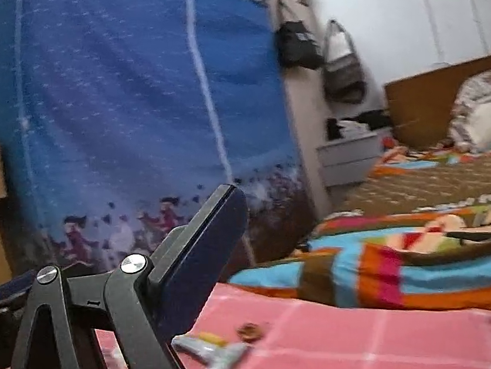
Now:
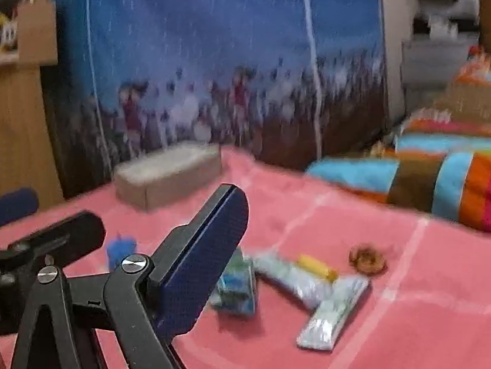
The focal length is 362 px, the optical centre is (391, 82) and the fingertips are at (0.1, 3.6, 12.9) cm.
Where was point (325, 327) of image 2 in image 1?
out of view
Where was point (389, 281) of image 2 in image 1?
[263, 343]
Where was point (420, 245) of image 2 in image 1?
[289, 319]
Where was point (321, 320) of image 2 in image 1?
[213, 368]
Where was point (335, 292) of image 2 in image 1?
[224, 352]
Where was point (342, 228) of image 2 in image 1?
[235, 314]
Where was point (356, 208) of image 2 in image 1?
[248, 299]
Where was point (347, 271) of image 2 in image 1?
[234, 340]
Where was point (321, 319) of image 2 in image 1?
[213, 368]
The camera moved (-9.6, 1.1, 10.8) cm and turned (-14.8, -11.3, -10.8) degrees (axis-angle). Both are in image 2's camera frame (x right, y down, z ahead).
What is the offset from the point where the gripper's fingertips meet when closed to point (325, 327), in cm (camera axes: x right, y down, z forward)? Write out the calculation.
Match in image 1: out of view, so can't triangulate
Depth ≈ 16.9 cm
Right of the camera ≈ -3.8 cm
Down from the camera ≈ 13.9 cm
From the fingertips = (right, down, depth) - fingertips = (-3.8, 13.9, 16.9) - (0.1, 3.6, 12.9) = (-3.9, 10.3, 4.0) cm
Between the fingers? no
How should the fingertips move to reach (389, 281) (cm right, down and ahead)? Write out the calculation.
Match in image 1: (263, 343)
Lens distortion: too large to triangulate
Depth ≈ 22.0 cm
Right of the camera ≈ -0.1 cm
Down from the camera ≈ 13.5 cm
From the fingertips = (right, down, depth) - fingertips = (-0.1, 13.5, 22.0) - (0.1, 3.6, 12.9) = (-0.2, 9.9, 9.1) cm
Between the fingers? no
